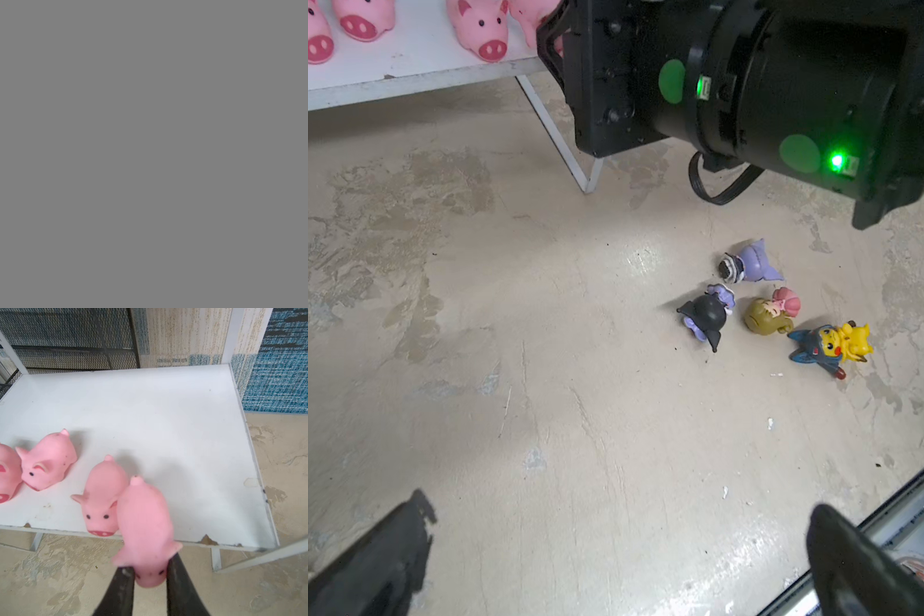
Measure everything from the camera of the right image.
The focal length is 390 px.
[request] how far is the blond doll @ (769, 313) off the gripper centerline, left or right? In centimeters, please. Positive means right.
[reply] 16
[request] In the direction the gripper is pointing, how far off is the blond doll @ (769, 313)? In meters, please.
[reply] 0.28
